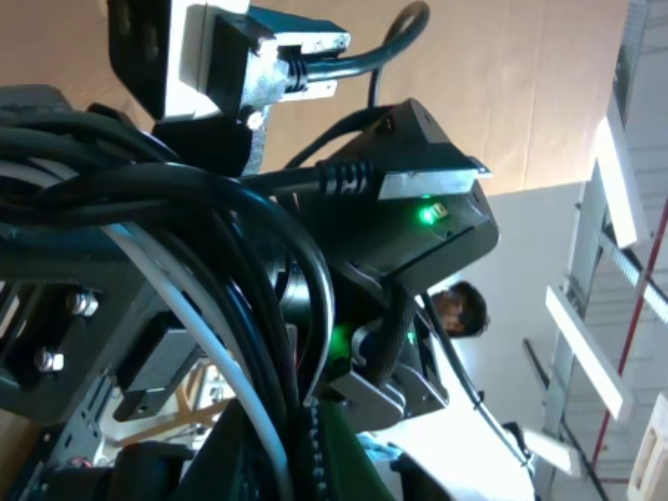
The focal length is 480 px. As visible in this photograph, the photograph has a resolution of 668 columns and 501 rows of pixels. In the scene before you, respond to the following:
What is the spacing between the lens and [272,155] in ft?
2.817

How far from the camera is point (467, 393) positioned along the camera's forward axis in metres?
0.312

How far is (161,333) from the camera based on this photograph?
0.142 metres

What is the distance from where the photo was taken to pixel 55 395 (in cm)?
12.9

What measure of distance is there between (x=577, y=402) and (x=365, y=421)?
4.885 meters

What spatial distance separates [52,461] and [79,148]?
1.597 ft

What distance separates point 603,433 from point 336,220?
16.503ft

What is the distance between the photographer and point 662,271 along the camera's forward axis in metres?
3.693

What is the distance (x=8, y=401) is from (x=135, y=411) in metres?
0.041

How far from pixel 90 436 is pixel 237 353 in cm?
53.1

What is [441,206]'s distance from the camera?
184 mm

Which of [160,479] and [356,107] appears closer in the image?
[160,479]

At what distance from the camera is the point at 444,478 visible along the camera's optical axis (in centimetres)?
33.7

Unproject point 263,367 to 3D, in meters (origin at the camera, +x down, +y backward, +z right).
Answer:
(0.022, -0.089, -0.013)

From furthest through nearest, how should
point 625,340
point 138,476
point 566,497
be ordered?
1. point 566,497
2. point 625,340
3. point 138,476

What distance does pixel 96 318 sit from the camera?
0.408 ft

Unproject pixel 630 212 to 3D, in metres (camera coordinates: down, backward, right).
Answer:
(-0.246, -3.281, 1.896)

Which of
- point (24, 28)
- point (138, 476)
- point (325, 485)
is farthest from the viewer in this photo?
point (24, 28)

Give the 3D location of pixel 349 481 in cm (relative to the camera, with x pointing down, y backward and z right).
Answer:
(3.0, -6.3, 0.2)

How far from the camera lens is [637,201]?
3.309 meters

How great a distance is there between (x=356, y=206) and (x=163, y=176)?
0.106 meters

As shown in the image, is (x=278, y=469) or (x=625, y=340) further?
(x=625, y=340)

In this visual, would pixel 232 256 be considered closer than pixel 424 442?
Yes
